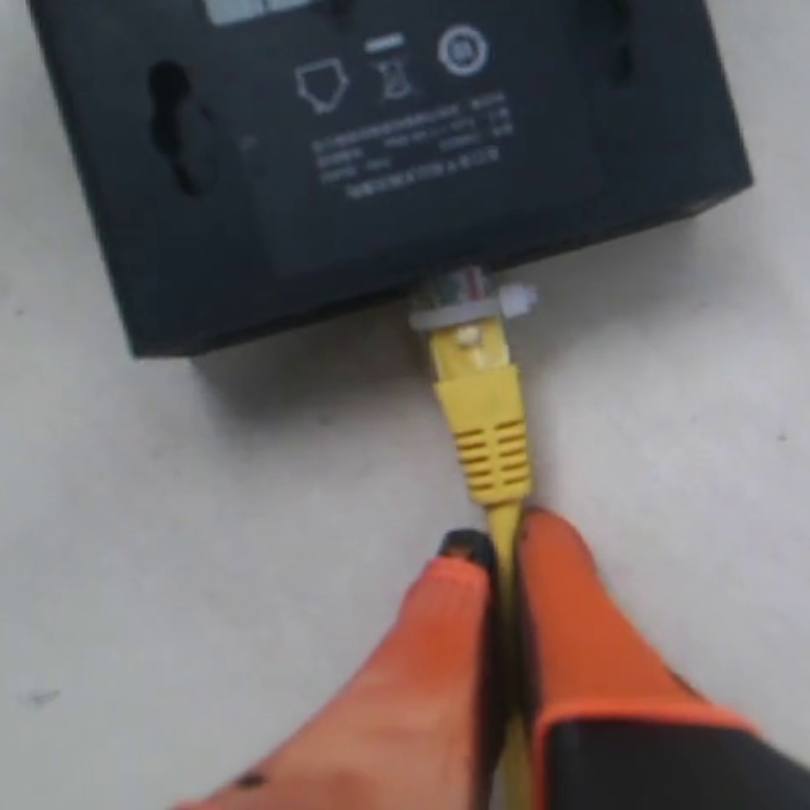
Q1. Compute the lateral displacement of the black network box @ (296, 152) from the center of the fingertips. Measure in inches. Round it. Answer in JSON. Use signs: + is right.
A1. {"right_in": -1}

